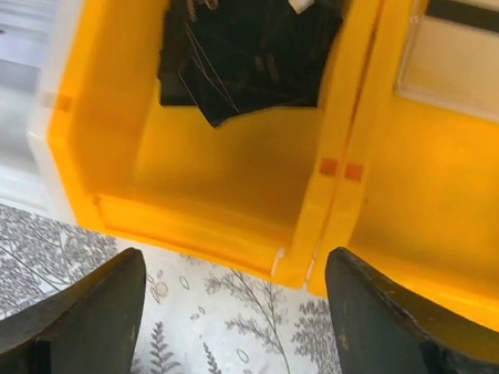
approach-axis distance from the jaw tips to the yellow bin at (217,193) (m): 0.09
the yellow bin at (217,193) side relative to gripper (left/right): left
